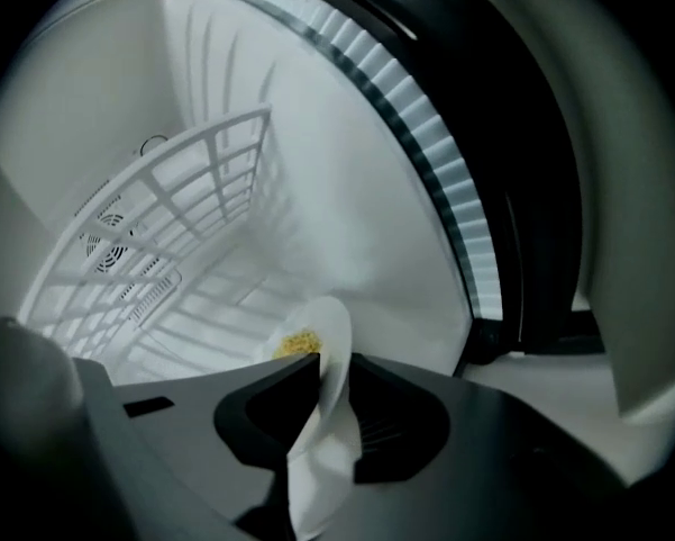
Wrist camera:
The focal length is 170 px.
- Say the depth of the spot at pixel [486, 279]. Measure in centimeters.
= 7.3
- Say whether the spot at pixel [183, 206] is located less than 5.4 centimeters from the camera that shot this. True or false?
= False.
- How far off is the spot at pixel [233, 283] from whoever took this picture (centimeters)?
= 20.2
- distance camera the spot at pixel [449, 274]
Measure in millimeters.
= 79
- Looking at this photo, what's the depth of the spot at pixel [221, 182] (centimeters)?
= 10.2
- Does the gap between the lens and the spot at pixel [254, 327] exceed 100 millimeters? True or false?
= True.
